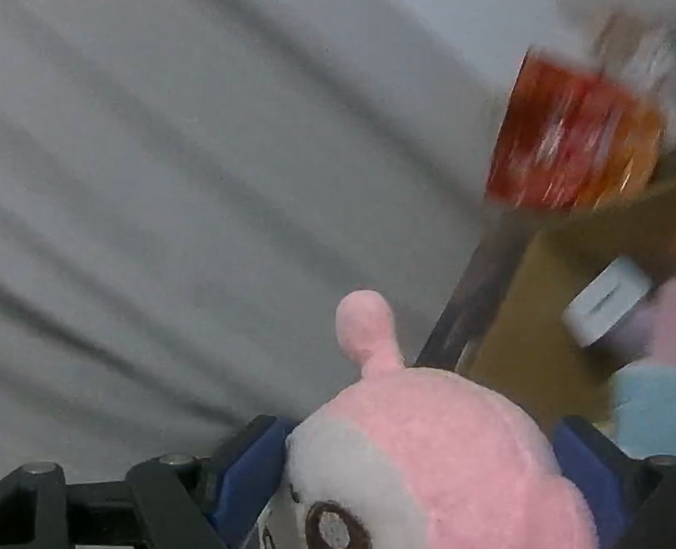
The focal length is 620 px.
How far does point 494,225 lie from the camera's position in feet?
6.121

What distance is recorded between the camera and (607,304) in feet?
1.531

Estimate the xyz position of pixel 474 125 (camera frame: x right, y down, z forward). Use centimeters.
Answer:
(39.3, -44.2, 179.0)

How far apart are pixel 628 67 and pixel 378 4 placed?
77.4 centimetres

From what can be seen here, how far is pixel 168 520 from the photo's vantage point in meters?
0.078

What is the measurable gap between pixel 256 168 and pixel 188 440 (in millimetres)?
718

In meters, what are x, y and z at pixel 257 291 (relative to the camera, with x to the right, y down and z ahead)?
(-0.206, 0.041, 1.604)

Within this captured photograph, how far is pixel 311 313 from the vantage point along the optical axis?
1661 millimetres

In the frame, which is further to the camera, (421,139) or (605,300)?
(421,139)

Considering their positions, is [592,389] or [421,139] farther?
[421,139]

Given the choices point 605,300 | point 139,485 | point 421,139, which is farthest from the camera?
point 421,139

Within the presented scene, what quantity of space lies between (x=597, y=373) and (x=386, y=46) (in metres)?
1.417

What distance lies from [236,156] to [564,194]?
879mm

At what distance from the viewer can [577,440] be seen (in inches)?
4.35

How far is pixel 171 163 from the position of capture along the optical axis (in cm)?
156.7

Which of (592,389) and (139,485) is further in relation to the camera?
(592,389)

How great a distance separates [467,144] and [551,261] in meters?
1.322

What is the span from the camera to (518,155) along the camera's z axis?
64.41 inches

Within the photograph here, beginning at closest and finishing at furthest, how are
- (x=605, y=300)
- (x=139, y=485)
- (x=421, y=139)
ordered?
(x=139, y=485), (x=605, y=300), (x=421, y=139)

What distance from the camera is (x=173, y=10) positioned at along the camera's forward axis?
1574mm

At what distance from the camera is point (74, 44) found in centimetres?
146.9

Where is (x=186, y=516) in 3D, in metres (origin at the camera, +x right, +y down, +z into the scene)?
(-0.021, 0.032, 0.080)

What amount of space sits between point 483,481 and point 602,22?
2026mm
